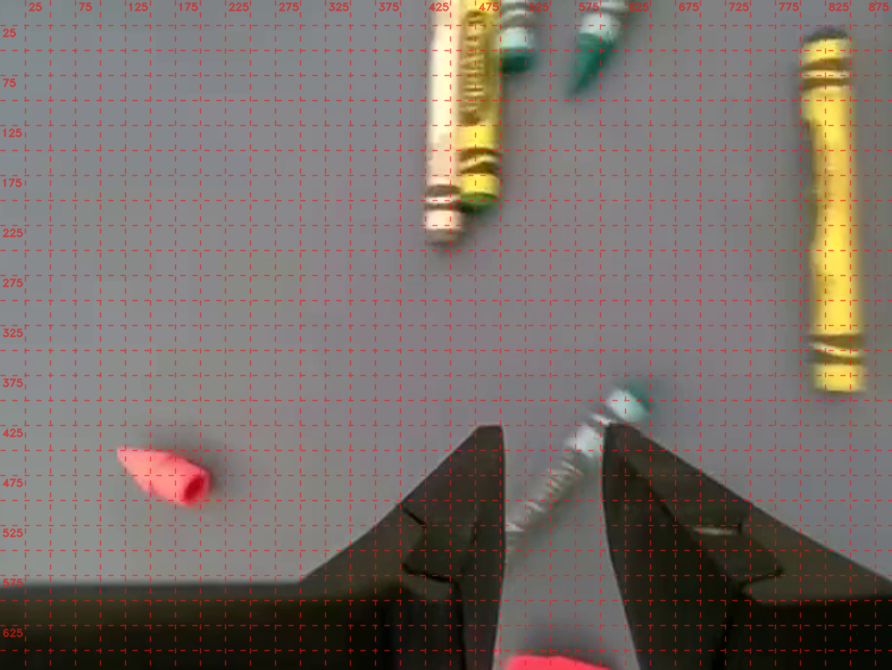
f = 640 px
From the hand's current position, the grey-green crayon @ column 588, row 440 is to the right.
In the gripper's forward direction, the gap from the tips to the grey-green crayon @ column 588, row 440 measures 4 centimetres.
